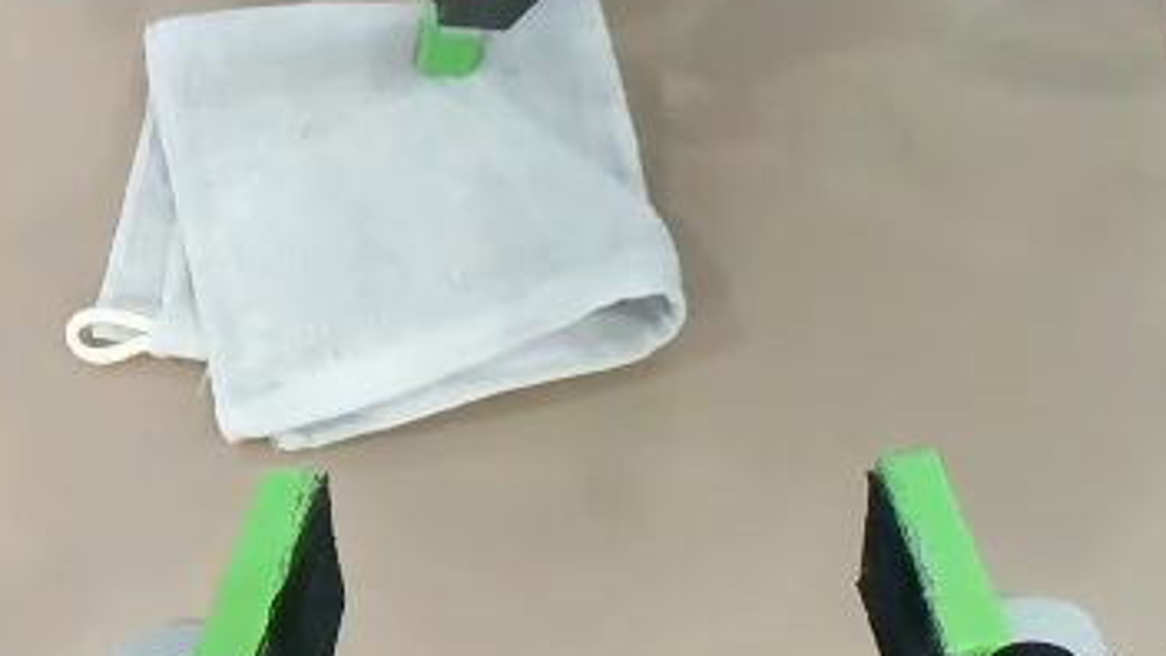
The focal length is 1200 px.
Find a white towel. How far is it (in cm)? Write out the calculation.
Location: (385, 246)
Edges: (114, 246), (644, 187)
Size in the image = √((644 − 114)² + (246 − 187)²) = 533 px
Real size ≈ 21.7 cm
Depth = focal length × real size ÷ size in the image = 1200 × 21.7 ÷ 533 = 48.9 cm
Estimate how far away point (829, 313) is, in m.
0.467
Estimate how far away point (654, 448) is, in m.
0.440
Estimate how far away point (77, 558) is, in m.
0.409
